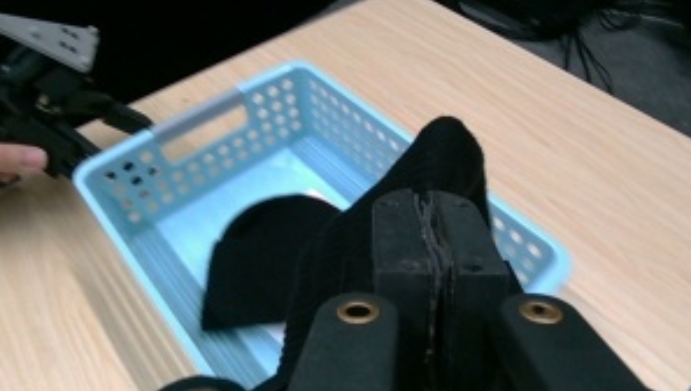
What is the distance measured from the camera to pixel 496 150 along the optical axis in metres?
0.485

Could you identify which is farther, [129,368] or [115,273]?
[115,273]

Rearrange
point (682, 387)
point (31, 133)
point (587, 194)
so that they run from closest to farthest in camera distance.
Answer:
point (682, 387) < point (31, 133) < point (587, 194)

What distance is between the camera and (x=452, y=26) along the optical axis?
24.78 inches

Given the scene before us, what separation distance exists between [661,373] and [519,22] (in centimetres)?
167.1

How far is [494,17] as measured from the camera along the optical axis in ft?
6.017

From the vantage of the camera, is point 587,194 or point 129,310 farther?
point 587,194

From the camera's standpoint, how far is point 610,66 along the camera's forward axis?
1602mm

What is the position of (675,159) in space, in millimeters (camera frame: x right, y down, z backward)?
(315, -34, -462)

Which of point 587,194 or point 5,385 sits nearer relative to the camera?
point 5,385

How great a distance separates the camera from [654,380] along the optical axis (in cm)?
33.2

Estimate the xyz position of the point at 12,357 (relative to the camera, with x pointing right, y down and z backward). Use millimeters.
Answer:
(-241, 118, -379)

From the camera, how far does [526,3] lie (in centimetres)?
170.8

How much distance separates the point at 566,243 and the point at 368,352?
390 mm

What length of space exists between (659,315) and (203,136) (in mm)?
442

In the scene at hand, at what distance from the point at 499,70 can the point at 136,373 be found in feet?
1.525

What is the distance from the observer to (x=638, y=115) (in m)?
0.506

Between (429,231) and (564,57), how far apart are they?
5.851ft

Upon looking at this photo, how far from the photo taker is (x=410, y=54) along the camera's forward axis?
0.595 m

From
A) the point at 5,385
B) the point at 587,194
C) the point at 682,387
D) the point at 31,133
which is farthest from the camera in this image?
the point at 587,194

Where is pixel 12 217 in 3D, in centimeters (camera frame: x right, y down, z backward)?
(-29.6, 2.0, -46.7)

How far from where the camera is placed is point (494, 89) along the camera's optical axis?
54.6 cm
